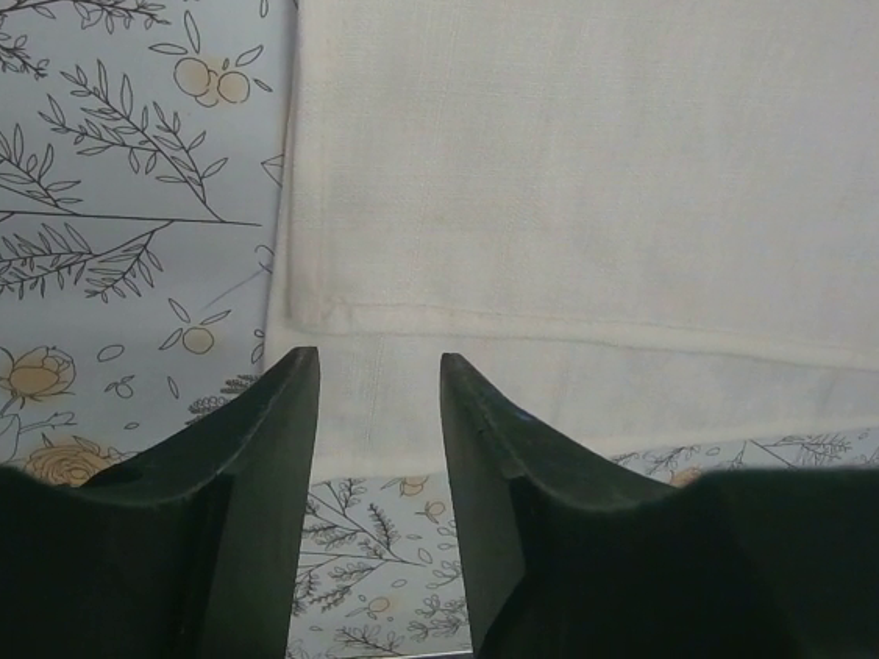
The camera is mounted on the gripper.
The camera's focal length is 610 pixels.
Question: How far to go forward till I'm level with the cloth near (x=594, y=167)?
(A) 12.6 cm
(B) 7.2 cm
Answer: B

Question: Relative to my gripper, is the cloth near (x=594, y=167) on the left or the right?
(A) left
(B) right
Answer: B

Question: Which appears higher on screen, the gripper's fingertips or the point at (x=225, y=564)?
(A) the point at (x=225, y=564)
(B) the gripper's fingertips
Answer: B

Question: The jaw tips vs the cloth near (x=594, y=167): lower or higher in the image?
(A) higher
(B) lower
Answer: B

